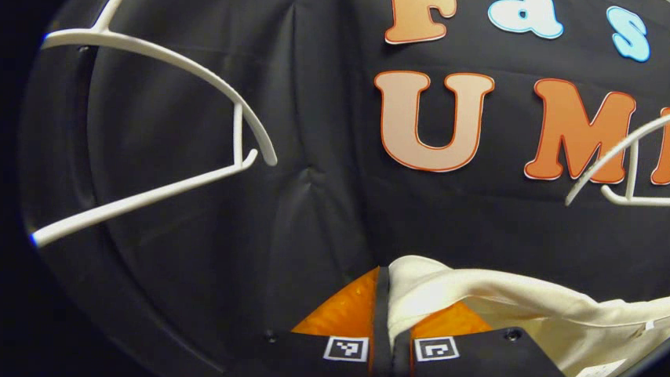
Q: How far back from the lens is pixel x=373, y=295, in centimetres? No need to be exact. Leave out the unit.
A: 13
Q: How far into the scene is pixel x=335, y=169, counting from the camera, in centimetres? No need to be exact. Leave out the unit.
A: 84
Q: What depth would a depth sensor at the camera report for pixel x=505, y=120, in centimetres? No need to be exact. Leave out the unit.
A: 49
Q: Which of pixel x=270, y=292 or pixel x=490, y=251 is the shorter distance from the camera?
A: pixel x=490, y=251
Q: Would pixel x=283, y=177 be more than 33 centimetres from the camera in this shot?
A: yes
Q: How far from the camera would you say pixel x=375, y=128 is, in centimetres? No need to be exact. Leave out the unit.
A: 72
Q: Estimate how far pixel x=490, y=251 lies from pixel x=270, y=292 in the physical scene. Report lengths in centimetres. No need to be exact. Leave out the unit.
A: 67
